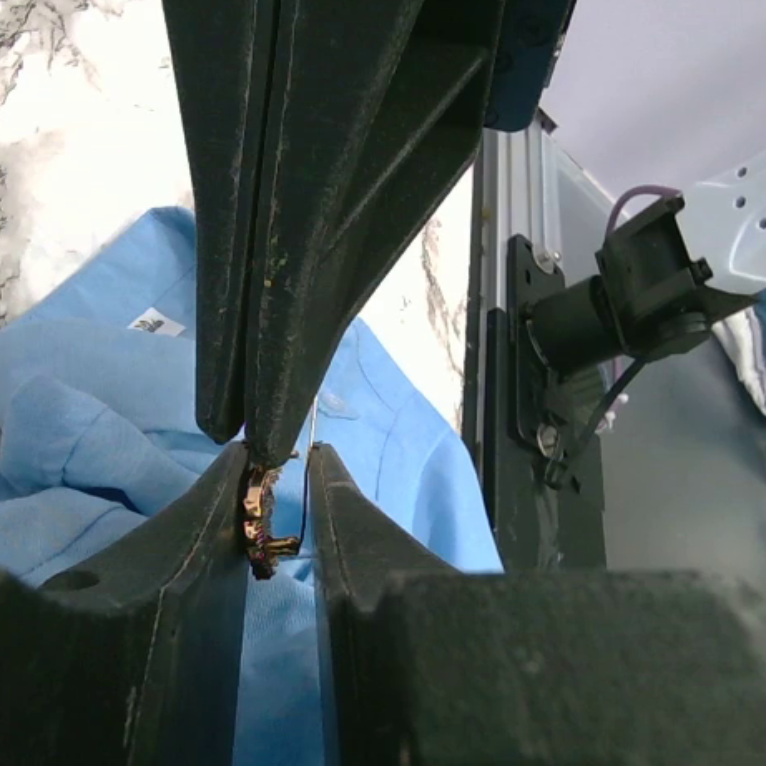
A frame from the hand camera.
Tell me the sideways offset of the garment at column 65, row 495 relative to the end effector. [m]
0.050 m to the left
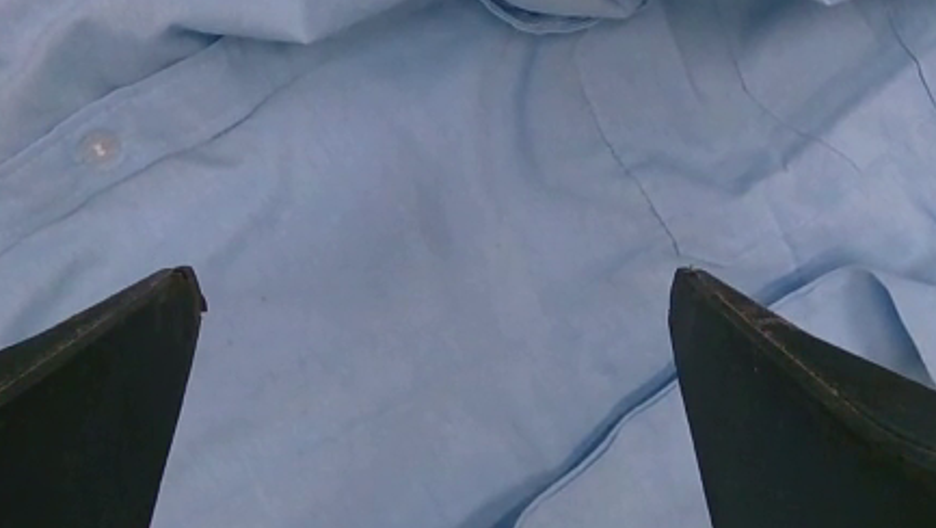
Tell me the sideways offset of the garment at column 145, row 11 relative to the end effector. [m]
0.089 m to the left
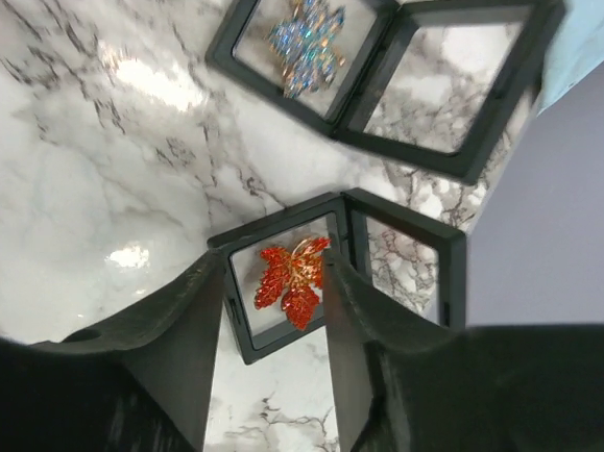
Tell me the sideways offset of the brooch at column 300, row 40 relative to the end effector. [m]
0.011 m to the right
